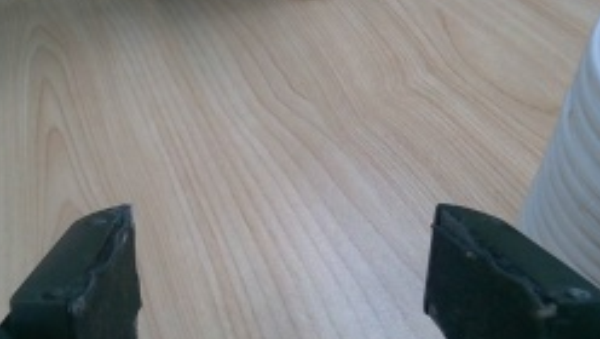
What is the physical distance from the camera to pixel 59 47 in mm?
334

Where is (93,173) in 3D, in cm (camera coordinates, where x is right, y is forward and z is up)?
(-10.3, 25.3, -0.2)

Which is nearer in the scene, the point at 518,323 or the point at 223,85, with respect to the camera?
the point at 518,323

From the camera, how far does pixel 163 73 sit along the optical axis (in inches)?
11.89

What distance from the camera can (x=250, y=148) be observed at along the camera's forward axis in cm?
25.4

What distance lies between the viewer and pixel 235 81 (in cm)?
29.0

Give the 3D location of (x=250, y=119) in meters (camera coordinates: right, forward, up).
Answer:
(-0.026, 0.268, 0.025)

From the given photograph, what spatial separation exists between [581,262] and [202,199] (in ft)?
0.501

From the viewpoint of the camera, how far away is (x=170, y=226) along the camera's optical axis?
22.6 cm

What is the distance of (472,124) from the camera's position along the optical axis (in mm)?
252

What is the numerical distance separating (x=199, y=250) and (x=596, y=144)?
148mm

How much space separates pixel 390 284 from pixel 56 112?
0.208m

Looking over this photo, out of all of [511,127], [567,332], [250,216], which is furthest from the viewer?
[511,127]

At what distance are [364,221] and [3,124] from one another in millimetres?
212

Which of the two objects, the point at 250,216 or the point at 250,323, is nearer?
the point at 250,323

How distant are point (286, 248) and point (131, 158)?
9.7 cm

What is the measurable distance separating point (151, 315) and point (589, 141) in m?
0.155

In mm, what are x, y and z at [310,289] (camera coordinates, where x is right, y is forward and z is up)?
(4, 199, -46)

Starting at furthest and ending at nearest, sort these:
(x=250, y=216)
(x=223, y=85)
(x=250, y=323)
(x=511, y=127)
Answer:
(x=223, y=85), (x=511, y=127), (x=250, y=216), (x=250, y=323)

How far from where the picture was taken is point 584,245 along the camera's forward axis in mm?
127

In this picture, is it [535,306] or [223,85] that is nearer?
[535,306]

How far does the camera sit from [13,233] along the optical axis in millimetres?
230

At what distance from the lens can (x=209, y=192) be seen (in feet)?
0.779
